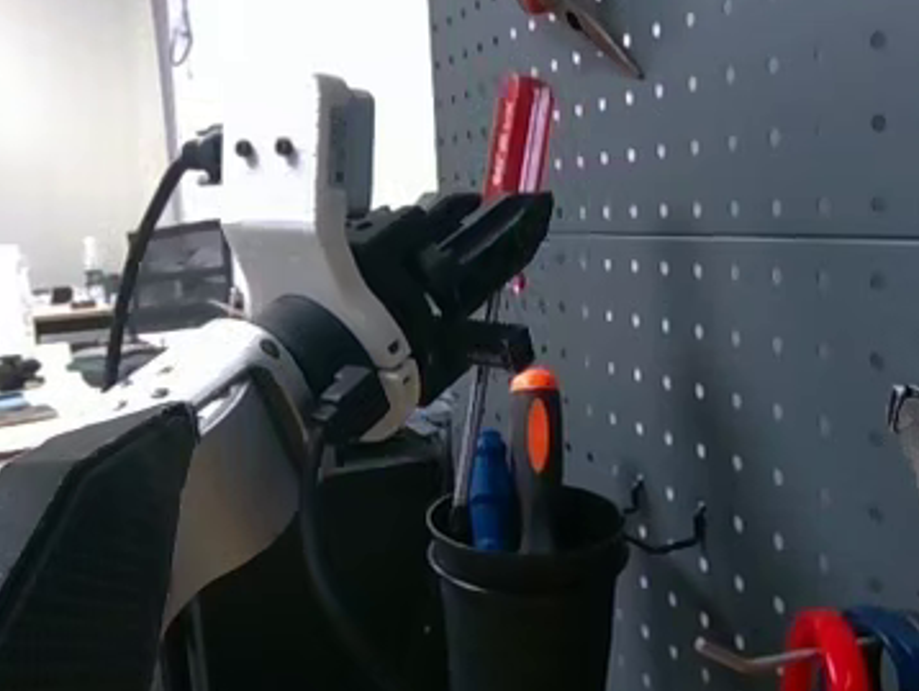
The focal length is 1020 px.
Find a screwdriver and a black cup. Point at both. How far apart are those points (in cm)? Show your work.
Screwdriver: pixel (537, 414), depth ≈ 42.0 cm
Black cup: pixel (527, 620), depth ≈ 38.9 cm
Offset in the image plane ≈ 7.7 cm
Depth offset = 42.0 - 38.9 = 3.1 cm
Distance = sqrt(offset in the image plane^2 + depth offset^2) = sqrt(7.7^2 + 3.1^2) = 8.3 cm
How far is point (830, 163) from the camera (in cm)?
30.6
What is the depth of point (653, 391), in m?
0.42
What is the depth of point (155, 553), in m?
0.09
